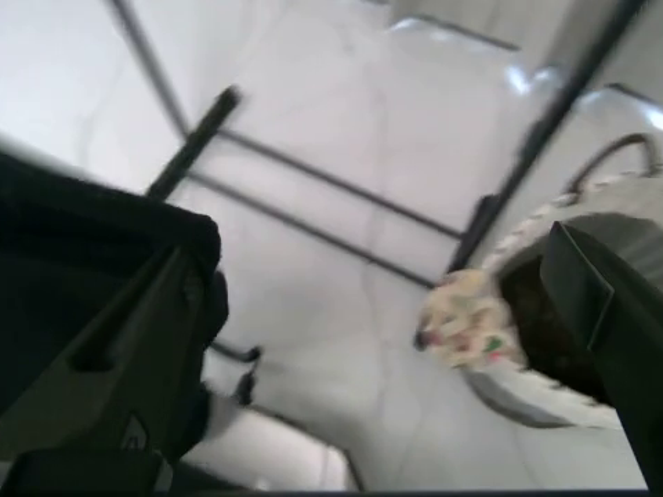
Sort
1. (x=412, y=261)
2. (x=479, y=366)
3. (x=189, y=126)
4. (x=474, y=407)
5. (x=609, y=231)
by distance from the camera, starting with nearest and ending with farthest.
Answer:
(x=479, y=366), (x=609, y=231), (x=474, y=407), (x=412, y=261), (x=189, y=126)

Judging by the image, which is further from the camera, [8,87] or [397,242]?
[8,87]

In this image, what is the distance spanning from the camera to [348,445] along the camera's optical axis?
901mm

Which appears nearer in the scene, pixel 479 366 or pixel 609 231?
pixel 479 366

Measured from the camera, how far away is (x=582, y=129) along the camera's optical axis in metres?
1.174

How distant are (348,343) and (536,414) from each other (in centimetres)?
40.5

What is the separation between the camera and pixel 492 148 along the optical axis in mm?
1156

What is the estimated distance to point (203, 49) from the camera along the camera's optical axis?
4.223ft

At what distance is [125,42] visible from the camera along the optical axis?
129.4 centimetres

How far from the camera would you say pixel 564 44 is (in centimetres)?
110.4

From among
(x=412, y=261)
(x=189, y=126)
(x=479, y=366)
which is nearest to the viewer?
(x=479, y=366)

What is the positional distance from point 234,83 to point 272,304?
64.0cm

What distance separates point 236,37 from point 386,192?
0.654 metres

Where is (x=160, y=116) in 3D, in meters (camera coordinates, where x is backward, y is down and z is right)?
(-1.197, -0.349, -0.451)

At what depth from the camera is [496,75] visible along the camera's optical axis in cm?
124.1

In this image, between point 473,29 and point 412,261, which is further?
point 473,29

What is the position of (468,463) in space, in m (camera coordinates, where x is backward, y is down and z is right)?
(-0.880, 0.431, 0.276)

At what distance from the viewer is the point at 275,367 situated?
3.151 ft

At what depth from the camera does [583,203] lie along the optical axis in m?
0.628

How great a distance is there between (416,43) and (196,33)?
639 mm

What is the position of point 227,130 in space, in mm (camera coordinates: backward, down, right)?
(-1173, -307, -270)

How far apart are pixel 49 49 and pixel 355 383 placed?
4.113 feet

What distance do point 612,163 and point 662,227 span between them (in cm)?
47.6
